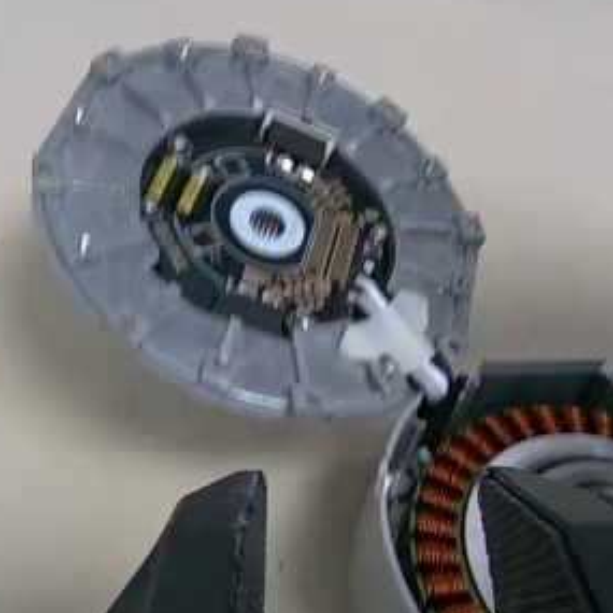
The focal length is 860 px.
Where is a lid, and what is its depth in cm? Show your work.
Position in the image: (239, 207)
Endpoints: (57, 124), (466, 336)
Span in the image = √((466 − 57)² + (336 − 124)²) = 461 px
Actual span ≈ 8.7 cm
Depth = focal length × actual span / span in the image = 860 × 8.7 / 461 = 16.2 cm
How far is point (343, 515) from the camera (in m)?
0.172
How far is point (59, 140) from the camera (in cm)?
15.5
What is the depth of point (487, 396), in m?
0.169
